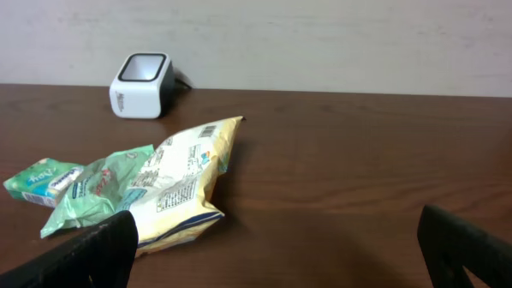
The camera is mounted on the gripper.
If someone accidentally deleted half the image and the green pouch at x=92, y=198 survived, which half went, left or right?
right
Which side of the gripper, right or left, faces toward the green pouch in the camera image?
left
